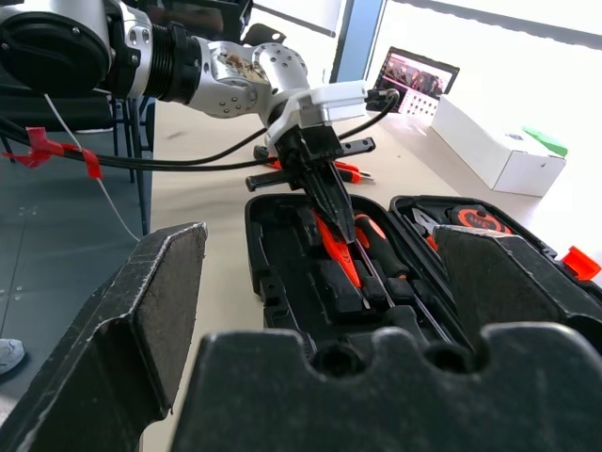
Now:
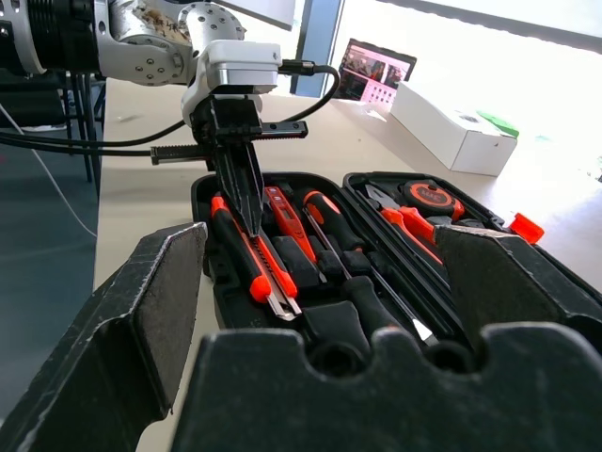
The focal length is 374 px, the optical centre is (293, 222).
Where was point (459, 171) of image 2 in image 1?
[502, 191]
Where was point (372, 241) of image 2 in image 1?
[416, 268]
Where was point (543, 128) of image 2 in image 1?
[593, 144]
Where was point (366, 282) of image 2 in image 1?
[408, 311]
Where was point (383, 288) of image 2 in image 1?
[425, 318]
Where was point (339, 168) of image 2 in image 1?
[380, 187]
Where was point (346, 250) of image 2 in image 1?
[390, 277]
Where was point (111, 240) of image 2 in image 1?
hidden
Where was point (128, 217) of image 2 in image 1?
hidden
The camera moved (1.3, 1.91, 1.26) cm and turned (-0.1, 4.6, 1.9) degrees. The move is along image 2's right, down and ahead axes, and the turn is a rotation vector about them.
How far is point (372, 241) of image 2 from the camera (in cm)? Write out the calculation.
In image 1: (416, 268)
Lens distortion: small
With the camera's turn undone = (416, 268) rotated by (0.1, -4.6, -1.9) degrees = (385, 263)
Shift in y = 263 − 241 = 22 px
Pixels from centre = 263 − 222 = 41 px
Depth = (focal length × move down − pixels from centre × move ahead) / shift = (374 × 1.91 − 41 × 1.26) / 22 = (714.34 − 51.66) / 22 = 662.68 / 22 = 30.1 cm
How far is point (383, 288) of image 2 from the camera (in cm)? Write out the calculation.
In image 1: (425, 318)
Lens distortion: small
With the camera's turn undone = (425, 318) rotated by (0.1, -4.6, -1.9) degrees = (395, 311)
Shift in y = 311 − 288 = 23 px
Pixels from centre = 311 − 222 = 89 px
Depth = (focal length × move down − pixels from centre × move ahead) / shift = (374 × 1.91 − 89 × 1.26) / 23 = (714.34 − 112.14) / 23 = 602.2 / 23 = 26.2 cm
